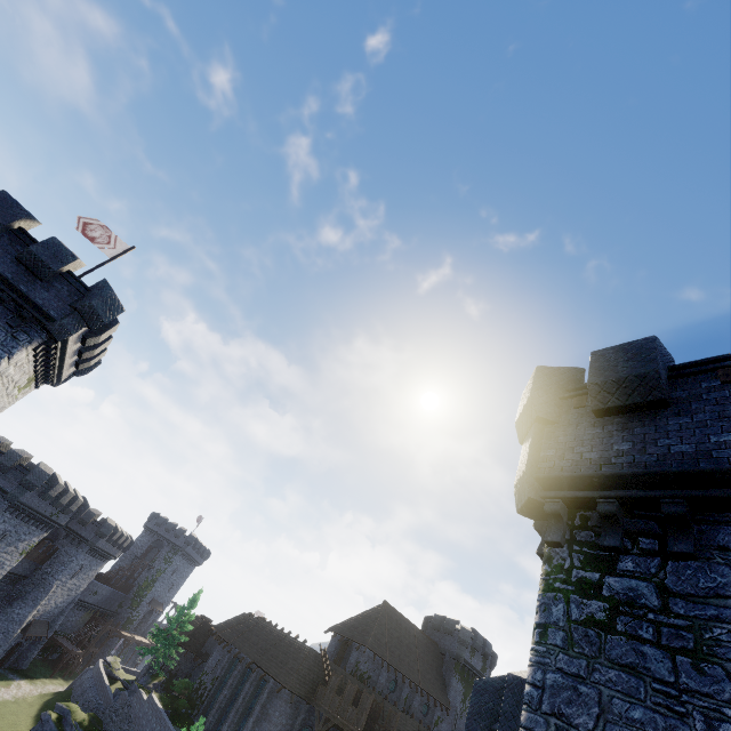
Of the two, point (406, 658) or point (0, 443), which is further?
point (406, 658)

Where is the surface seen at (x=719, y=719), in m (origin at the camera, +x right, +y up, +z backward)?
(4.29, -4.29, -4.44)

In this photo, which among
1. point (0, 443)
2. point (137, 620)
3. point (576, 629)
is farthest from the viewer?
point (137, 620)

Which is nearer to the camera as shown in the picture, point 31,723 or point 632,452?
point 632,452

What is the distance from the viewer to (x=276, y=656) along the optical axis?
1330 inches

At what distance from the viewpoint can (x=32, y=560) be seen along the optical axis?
1681 inches

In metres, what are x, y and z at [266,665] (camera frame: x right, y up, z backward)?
(-8.90, -27.02, -32.94)

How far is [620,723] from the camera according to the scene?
4934 millimetres

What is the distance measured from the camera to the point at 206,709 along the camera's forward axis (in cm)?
3406

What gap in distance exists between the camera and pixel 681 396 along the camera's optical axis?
7270mm

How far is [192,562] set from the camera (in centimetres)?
7662

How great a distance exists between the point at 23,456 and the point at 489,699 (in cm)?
4124

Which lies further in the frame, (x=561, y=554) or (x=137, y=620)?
(x=137, y=620)

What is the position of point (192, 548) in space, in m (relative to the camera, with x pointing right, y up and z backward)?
(-34.95, -37.02, -73.81)

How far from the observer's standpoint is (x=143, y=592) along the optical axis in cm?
6688

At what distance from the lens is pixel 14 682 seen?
41.9m

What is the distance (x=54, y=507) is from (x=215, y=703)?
962 inches

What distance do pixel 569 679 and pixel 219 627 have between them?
5548cm

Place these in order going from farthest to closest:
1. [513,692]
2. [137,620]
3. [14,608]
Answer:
[137,620] > [14,608] > [513,692]

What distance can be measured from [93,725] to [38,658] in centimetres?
2822

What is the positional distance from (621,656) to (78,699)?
6004 centimetres

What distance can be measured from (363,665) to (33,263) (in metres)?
44.0

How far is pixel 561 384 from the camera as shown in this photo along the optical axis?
31.7 feet
